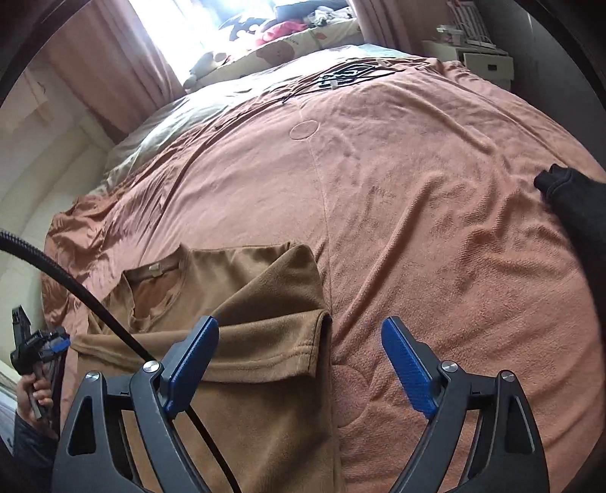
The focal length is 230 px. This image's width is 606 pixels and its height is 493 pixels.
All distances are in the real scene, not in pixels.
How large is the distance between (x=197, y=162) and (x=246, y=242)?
15.76 inches

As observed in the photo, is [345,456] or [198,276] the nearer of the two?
[345,456]

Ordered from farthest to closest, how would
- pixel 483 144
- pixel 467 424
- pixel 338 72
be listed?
pixel 338 72, pixel 483 144, pixel 467 424

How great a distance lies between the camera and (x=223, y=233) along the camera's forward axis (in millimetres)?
387

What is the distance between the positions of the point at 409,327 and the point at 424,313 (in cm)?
1.9

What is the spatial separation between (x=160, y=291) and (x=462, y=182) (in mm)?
502

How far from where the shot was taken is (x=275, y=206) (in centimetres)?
36.7

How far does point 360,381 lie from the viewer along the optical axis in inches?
6.99

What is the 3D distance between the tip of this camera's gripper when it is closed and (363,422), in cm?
11.3

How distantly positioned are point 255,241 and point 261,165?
0.637 feet

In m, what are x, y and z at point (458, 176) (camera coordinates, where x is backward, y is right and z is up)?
(-0.260, 0.211, 0.106)

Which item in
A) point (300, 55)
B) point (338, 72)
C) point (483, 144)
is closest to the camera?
point (483, 144)

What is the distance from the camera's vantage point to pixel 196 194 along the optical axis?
504mm

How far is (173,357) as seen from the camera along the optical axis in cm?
7.8

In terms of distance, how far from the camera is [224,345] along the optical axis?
208mm

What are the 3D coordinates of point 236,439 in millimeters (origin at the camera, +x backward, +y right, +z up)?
(-178, -63, -180)

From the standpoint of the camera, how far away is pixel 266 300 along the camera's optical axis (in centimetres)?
22.8

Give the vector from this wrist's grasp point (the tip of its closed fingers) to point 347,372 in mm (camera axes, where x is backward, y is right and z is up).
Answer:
(-57, 38, -64)

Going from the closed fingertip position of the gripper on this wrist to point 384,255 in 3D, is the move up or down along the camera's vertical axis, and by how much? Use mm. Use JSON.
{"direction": "up", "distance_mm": 37}

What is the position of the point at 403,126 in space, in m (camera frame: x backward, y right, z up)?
(-0.342, 0.176, 0.222)

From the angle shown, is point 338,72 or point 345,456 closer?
point 345,456

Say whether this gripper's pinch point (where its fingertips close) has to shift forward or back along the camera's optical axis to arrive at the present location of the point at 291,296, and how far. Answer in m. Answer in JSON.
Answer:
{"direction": "forward", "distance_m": 0.100}

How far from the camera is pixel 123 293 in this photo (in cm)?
40.0

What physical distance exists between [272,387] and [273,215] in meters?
0.241

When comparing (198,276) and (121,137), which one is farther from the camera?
(121,137)

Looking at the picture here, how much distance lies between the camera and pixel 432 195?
0.862 ft

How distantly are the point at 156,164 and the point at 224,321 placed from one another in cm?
86.3
